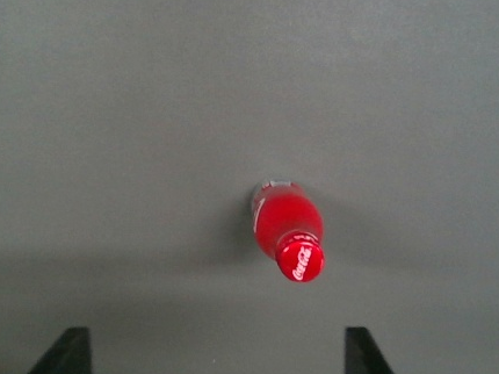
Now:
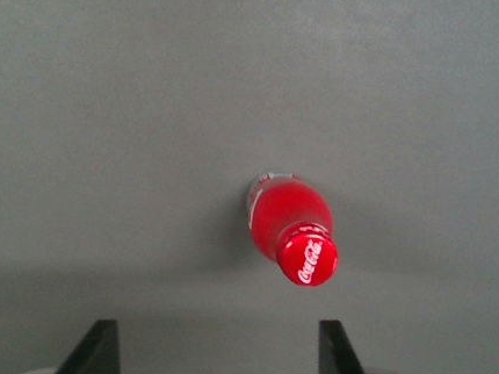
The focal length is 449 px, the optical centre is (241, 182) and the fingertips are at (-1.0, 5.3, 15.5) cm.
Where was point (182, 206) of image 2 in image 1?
[194, 207]
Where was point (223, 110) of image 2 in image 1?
[230, 124]
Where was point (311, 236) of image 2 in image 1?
[303, 243]
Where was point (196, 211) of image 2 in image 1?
[207, 212]
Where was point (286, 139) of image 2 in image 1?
[285, 150]
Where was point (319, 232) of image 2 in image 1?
[310, 240]
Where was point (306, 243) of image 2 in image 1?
[299, 249]
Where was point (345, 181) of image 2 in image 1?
[337, 187]
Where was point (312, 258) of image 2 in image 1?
[304, 260]
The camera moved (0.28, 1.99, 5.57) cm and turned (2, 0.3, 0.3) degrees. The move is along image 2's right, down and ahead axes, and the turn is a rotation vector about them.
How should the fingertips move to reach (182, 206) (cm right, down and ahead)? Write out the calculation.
Same point in image 1: (194, 207)
Lens distortion: small
With the camera's turn undone = (194, 207) rotated by (-2, -0.3, -0.3) degrees = (192, 223)
Shift in y = 223 - 206 = 17 px
Pixels from centre = 223 - 182 = 41 px
Depth = (focal length * move down - pixels from centre * move ahead) / shift = (449 * 1.99 - 41 * 5.57) / 17 = (893.51 - 228.37) / 17 = 665.14 / 17 = 39.1 cm
Right of the camera = (x - centre x) * depth / focal length = (182 - 241) * 39.1 / 449 = -5.1 cm
Down from the camera = (y - centre y) * depth / focal length = (206 - 182) * 39.1 / 449 = 2.1 cm
Offset = (right, down, depth) - fingertips = (-5.1, 2.1, 39.1) - (-1.0, 5.3, 15.5) = (-4.1, -3.2, 23.6) cm
If I closed now, would that point be between the fingertips? no
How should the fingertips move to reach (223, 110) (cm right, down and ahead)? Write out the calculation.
Same point in image 1: (230, 124)
Lens distortion: small
With the camera's turn undone = (230, 124) rotated by (-2, -0.3, -0.3) degrees = (227, 140)
Shift in y = 140 - 110 = 30 px
Pixels from centre = 140 - 182 = -42 px
Depth = (focal length * move down - pixels from centre * move ahead) / shift = (449 * 1.99 - (-42) * 5.57) / 30 = (893.51 - (-233.94)) / 30 = 1127.45 / 30 = 37.6 cm
Right of the camera = (x - centre x) * depth / focal length = (223 - 241) * 37.6 / 449 = -1.5 cm
Down from the camera = (y - centre y) * depth / focal length = (110 - 182) * 37.6 / 449 = -6.0 cm
Offset = (right, down, depth) - fingertips = (-1.5, -6.0, 37.6) - (-1.0, 5.3, 15.5) = (-0.5, -11.3, 22.1) cm
If I closed now, would that point be between the fingertips? no
